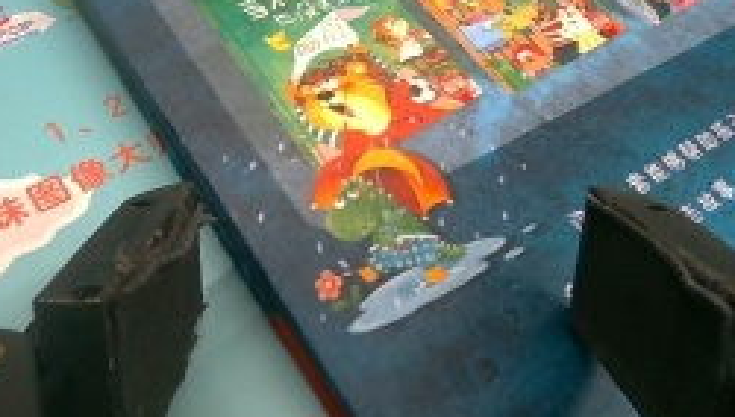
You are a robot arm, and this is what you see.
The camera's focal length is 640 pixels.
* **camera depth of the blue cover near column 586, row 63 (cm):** 16.6
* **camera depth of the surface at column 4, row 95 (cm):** 15.0
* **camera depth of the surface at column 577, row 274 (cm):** 10.3
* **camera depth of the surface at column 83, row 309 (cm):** 6.8
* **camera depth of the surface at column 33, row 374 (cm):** 6.3
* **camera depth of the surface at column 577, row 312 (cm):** 10.2
